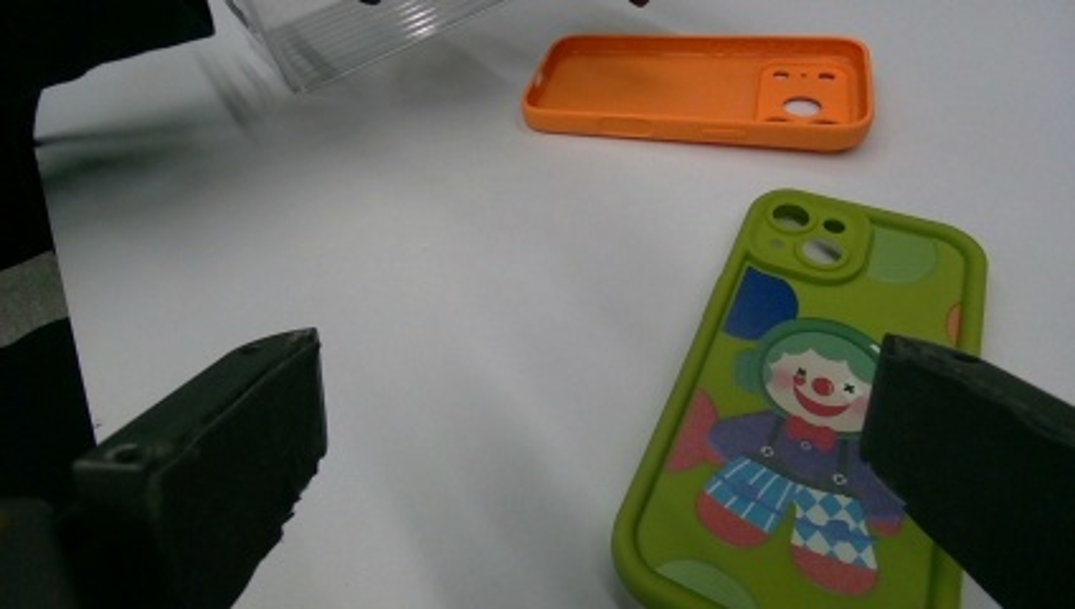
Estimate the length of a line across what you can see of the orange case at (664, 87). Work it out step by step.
Actual size ~ 15.5 cm
Edge pixels: (534, 82), (871, 96)
Size in the image = sqrt((871 - 534)**2 + (96 - 82)**2) = 337 px
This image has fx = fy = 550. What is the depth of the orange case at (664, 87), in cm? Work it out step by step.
Distance = focal length * actual size / size in the image = 550 * 15.5 / 337 = 25.3 cm
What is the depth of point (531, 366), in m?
0.19
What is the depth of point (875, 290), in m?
0.17
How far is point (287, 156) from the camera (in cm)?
28.2
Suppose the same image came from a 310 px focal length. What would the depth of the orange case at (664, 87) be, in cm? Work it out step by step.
Distance = focal length * actual size / size in the image = 310 * 15.5 / 337 = 14.3 cm
